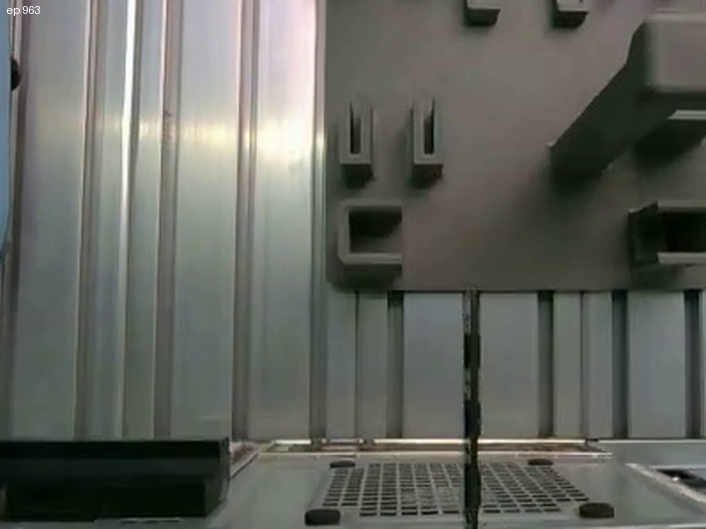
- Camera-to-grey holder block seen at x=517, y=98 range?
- 14.5 inches.
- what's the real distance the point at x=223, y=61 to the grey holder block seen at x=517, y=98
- 6.1 inches.
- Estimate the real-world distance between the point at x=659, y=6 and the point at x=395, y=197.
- 7.0 inches.
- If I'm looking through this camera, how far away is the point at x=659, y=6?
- 14.5 inches.
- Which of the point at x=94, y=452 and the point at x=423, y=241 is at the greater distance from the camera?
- The point at x=423, y=241.
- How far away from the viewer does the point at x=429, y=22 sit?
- 14.7 inches.
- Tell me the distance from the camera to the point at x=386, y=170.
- 14.5 inches.
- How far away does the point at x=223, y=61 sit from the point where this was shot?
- 15.1 inches.
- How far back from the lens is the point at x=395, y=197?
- 14.4 inches.
